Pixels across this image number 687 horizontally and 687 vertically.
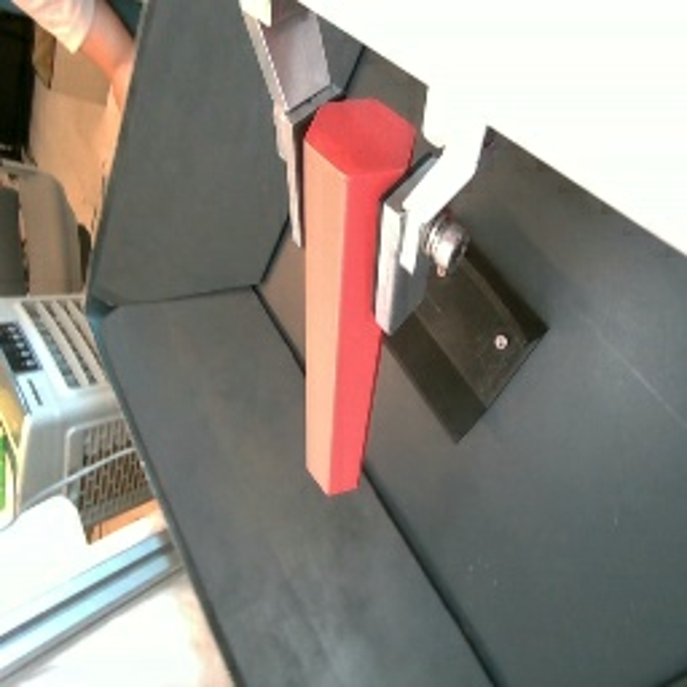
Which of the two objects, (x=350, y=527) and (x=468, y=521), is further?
(x=350, y=527)

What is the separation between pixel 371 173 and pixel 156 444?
480 mm

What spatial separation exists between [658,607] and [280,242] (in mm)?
470

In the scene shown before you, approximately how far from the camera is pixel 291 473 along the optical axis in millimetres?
491

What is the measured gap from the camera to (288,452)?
500mm

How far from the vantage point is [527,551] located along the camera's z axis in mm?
388

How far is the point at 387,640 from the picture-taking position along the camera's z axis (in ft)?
1.403

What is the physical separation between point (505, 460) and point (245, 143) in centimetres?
38.3

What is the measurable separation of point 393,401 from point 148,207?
352mm

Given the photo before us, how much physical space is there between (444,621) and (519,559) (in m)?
0.094

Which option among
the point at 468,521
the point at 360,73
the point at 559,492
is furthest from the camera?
the point at 360,73

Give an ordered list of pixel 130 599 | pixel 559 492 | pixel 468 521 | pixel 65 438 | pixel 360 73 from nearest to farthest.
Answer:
pixel 559 492 → pixel 468 521 → pixel 360 73 → pixel 130 599 → pixel 65 438

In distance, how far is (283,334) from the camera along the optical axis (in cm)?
56.0

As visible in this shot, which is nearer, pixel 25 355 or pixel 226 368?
pixel 226 368

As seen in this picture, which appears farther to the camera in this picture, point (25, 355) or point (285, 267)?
point (25, 355)

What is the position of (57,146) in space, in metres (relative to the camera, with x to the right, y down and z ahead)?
(-1.953, -1.040, 2.912)

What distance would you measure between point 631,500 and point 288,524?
1.077ft

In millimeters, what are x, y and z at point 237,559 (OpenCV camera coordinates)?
(-109, 181, 464)

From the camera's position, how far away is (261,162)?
0.498m

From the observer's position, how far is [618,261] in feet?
1.072

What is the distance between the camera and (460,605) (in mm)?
434

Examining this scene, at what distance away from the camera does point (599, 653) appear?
1.172 feet

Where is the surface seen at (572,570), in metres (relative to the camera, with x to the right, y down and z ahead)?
(0.209, 0.150, 0.365)
